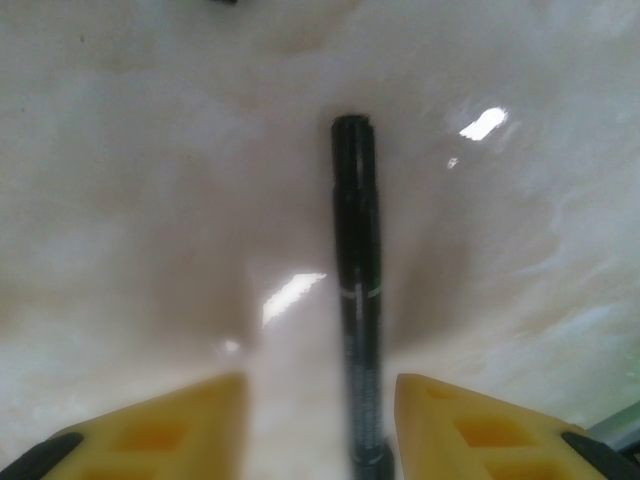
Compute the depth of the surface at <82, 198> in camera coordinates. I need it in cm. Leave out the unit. 7.8
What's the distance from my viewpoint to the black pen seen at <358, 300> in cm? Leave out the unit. 8.5
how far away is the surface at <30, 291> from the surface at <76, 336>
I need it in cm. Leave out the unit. 1.5
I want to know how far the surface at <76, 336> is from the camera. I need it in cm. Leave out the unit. 9.5
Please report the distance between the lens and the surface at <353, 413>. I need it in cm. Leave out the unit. 10.3
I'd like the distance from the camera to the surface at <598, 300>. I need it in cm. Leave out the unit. 9.8
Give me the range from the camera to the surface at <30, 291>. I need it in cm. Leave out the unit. 8.8
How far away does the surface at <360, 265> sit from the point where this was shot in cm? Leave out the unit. 8.2
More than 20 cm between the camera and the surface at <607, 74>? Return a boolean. false
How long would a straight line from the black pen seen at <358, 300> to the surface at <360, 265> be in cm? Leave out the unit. 0.9
